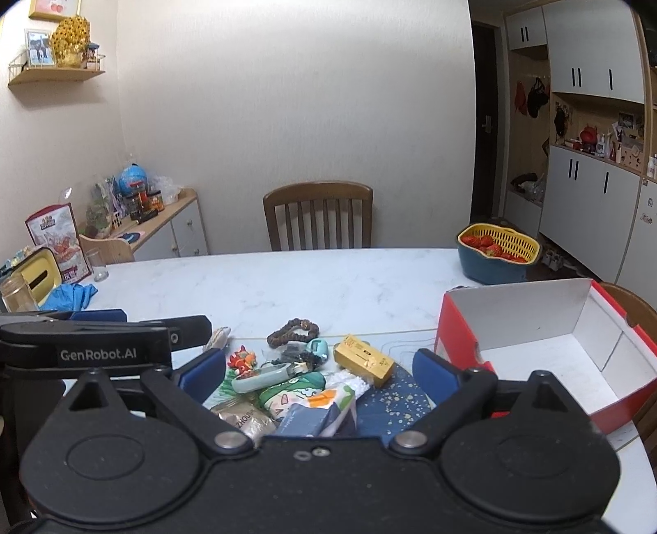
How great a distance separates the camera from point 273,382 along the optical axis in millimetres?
335

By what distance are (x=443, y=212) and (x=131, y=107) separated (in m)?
1.577

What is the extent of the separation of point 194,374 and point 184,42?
1467 millimetres

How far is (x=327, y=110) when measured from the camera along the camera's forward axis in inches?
44.68

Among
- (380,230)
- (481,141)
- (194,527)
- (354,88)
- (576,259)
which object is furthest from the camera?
(481,141)

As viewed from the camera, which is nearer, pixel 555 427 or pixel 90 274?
pixel 555 427

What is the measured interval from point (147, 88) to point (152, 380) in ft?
4.935

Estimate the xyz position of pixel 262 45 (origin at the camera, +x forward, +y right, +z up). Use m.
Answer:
(0.974, -0.249, 0.975)

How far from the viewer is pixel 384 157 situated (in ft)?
4.055

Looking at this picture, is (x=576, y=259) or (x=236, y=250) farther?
(x=576, y=259)

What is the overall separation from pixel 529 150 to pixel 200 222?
119.44 inches

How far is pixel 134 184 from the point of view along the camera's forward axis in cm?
108.9

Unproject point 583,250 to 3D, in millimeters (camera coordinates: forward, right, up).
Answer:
(1660, 1950, 224)

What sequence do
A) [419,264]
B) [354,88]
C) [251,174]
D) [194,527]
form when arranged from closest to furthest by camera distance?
[194,527], [419,264], [354,88], [251,174]

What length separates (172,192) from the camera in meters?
1.179

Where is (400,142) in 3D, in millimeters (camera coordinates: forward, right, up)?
(1203, 340, 601)

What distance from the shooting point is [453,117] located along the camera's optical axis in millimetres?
1133

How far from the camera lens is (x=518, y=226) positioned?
100.15 inches

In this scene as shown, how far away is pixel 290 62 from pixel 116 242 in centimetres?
96.0

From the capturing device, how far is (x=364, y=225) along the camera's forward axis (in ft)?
4.203

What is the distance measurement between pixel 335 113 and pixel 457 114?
21.75 inches

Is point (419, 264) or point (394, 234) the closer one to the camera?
point (419, 264)

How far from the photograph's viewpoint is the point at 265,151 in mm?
1214
